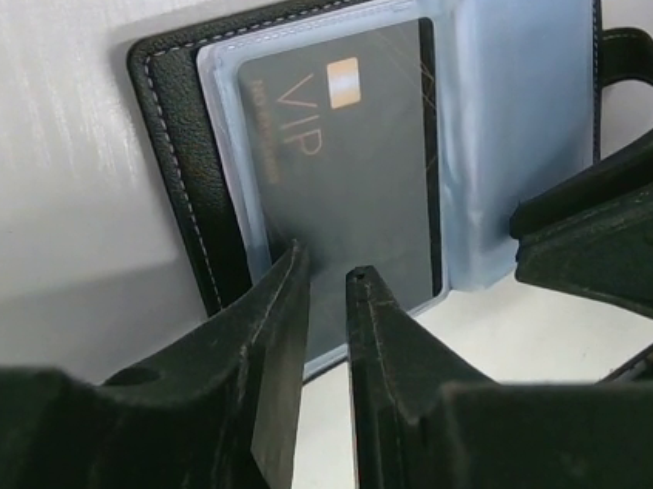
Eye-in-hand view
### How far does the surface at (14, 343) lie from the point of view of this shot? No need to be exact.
It's roughly 13cm from the lens.

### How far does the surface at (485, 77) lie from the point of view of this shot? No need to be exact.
It's roughly 16cm from the lens.

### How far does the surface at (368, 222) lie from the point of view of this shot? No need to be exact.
It's roughly 16cm from the lens.

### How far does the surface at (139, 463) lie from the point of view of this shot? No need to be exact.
It's roughly 5cm from the lens.

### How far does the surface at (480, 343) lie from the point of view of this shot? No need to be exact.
It's roughly 22cm from the lens.

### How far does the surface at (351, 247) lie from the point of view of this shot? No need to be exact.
It's roughly 16cm from the lens.

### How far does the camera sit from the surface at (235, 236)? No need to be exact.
Looks like 14cm.

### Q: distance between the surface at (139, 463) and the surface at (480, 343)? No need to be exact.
Just about 19cm.

